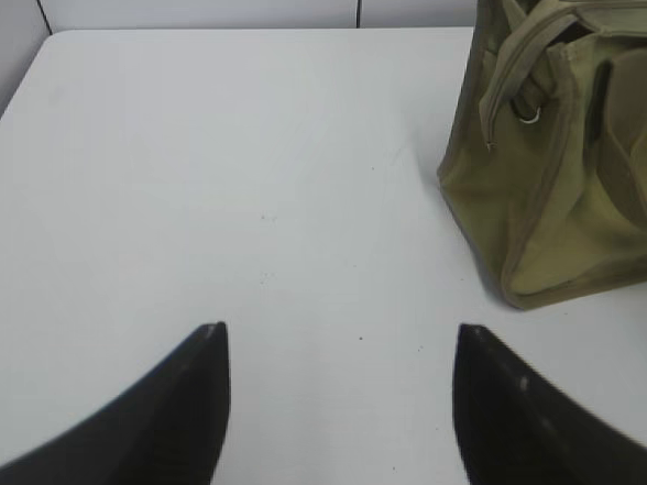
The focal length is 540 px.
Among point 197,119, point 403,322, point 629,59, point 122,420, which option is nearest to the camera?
point 122,420

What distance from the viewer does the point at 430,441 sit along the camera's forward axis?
350mm

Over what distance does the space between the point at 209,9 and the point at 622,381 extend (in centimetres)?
59.8

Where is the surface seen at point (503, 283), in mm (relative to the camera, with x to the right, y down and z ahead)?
(133, 30, 402)

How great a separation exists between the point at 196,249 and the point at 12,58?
365 mm

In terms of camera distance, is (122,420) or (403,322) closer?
(122,420)

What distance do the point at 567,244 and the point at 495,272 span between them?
55 mm

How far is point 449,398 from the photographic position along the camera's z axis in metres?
0.368

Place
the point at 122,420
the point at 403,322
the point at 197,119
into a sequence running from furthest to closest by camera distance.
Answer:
1. the point at 197,119
2. the point at 403,322
3. the point at 122,420

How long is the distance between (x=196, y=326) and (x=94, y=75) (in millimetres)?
368

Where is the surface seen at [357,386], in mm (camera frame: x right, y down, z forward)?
(23, 98, 374)

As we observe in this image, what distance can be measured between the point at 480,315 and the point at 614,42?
0.669 ft

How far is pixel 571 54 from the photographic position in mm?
299

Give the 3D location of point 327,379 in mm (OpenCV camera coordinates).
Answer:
(3, 94, 377)

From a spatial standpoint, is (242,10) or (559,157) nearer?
(559,157)

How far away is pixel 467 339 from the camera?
109 mm

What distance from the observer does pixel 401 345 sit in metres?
0.393

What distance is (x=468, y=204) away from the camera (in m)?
0.460

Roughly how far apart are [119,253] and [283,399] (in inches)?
7.38

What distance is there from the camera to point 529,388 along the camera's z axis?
0.090 meters

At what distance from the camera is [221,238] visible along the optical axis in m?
0.458

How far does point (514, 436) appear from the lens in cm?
8.6
